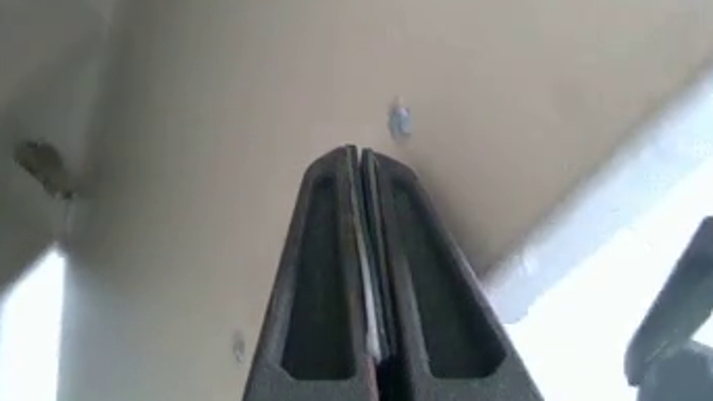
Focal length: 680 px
Query: Which of these is closer to the viewer: the point at x=44, y=377 or the point at x=701, y=387?
Result: The point at x=701, y=387 is the nearer one.
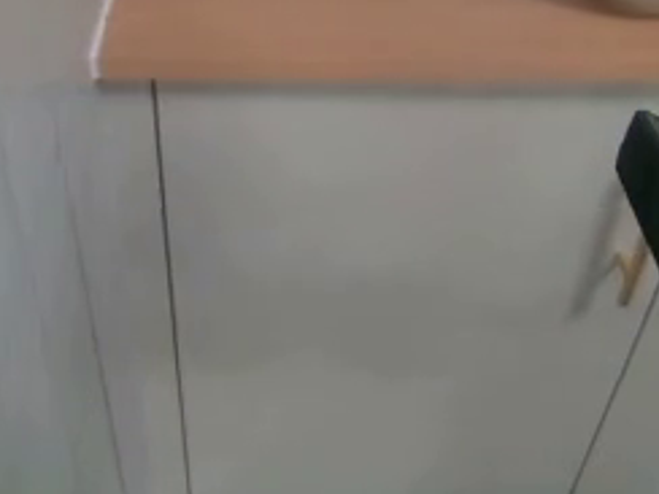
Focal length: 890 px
Query: Which of these is closer to the viewer: the point at x=155, y=82 or the point at x=25, y=476?
Result: The point at x=25, y=476 is the nearer one.
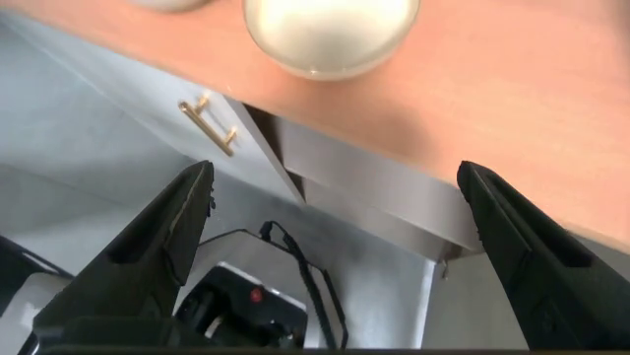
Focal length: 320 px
Query: Which of these is closer to the viewer: the point at x=146, y=169 or the point at x=297, y=218?
Result: The point at x=146, y=169 is the nearer one.
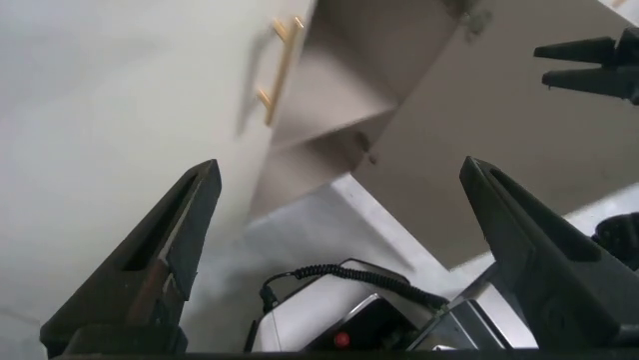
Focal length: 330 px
Query: Which of these is closer to the viewer: the point at x=137, y=121 or the point at x=516, y=248?
Result: The point at x=516, y=248 is the nearer one.
